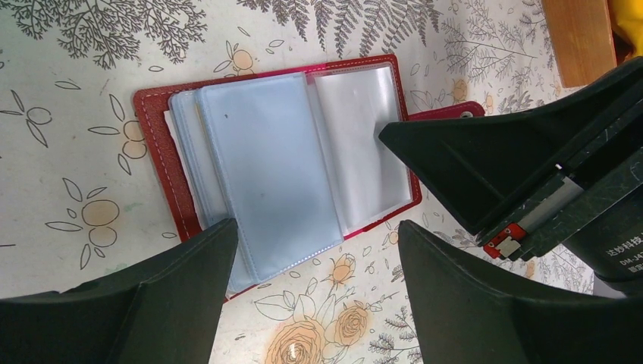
distance camera the spot at column 266, row 135
Tell me briefly. Answer: Roughly 0.159 m.
distance camera the spot at column 312, row 143
Tell me briefly. Answer: Roughly 0.176 m.
distance camera the spot at column 512, row 336
Tell me briefly. Answer: Roughly 0.062 m.
